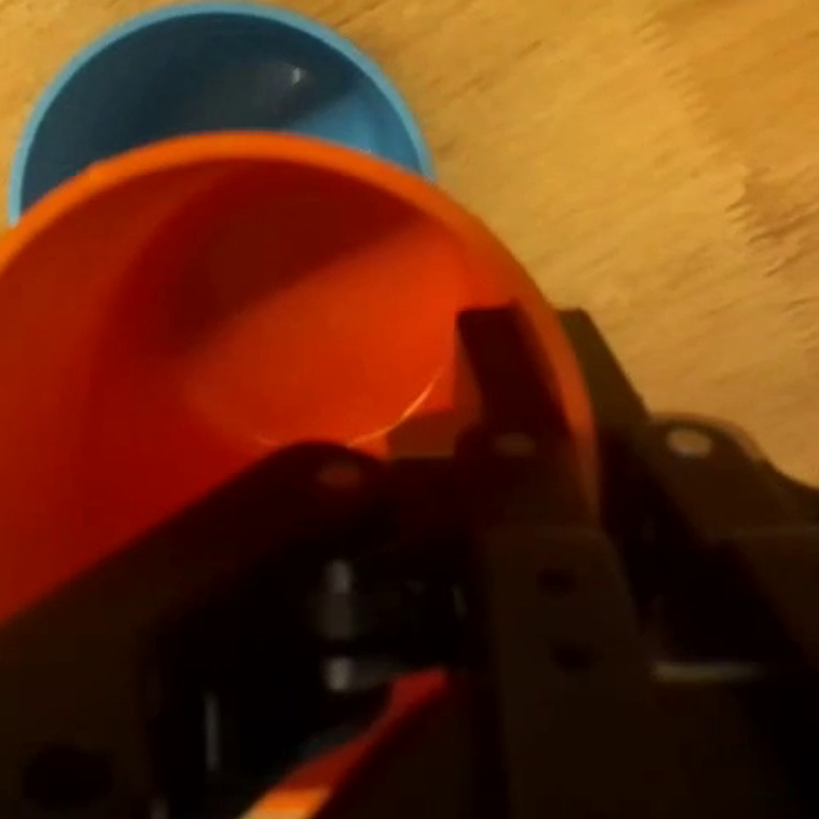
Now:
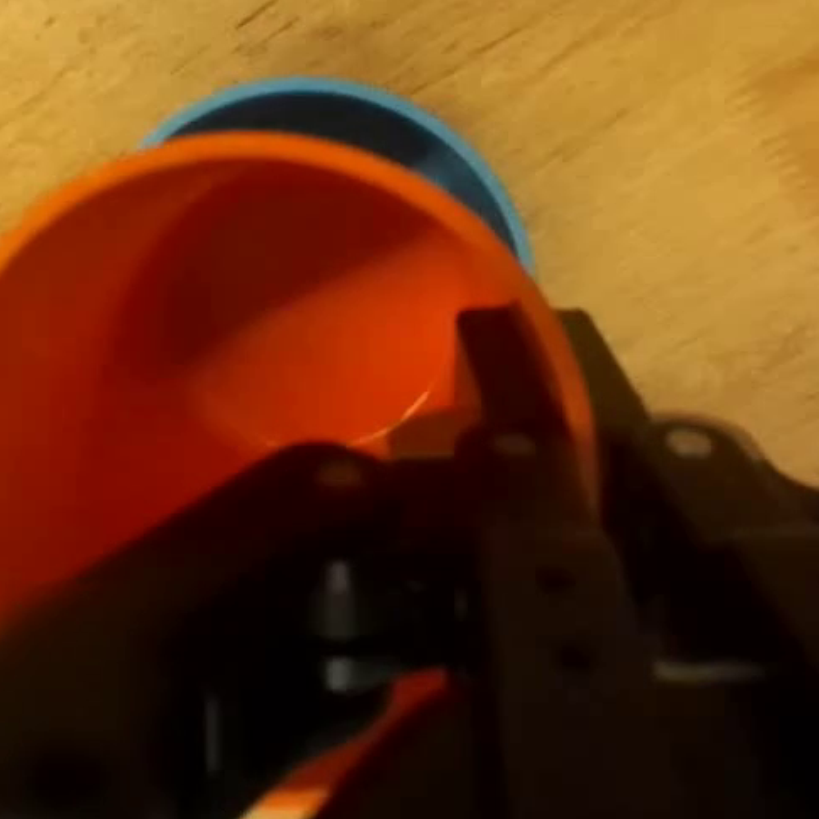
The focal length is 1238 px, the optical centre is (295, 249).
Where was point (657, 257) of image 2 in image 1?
[569, 182]
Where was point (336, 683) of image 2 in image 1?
on the gripper
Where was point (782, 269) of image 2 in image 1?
[685, 192]
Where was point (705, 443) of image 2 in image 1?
on the gripper
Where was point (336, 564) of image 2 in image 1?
on the gripper
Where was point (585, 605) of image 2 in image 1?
on the gripper
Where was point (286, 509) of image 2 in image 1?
on the gripper
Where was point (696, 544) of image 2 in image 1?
on the gripper
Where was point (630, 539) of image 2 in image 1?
on the gripper
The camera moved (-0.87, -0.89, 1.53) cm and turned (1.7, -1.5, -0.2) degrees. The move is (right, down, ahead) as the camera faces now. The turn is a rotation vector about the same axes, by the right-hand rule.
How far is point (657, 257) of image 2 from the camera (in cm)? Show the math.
Same point in image 1: (569, 182)
Lens distortion: small
Without the rotation = (569, 182) rotated by (-1.7, 1.5, 0.2) degrees = (603, 220)
Shift in x = 603 - 657 = -54 px
Pixels from centre = 603 - 295 = 308 px
Depth = (focal length * move right - pixels from centre * move ahead) / shift = (1238 * (-0.87) - 308 * 1.53) / (-54) = (-1077.06 - 471.24) / (-54) = -1548.3 / (-54) = 28.7 cm
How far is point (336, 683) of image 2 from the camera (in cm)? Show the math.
Same point in image 1: it moves with the camera, so can't triangulate
Depth by eye ~ 12.3 cm
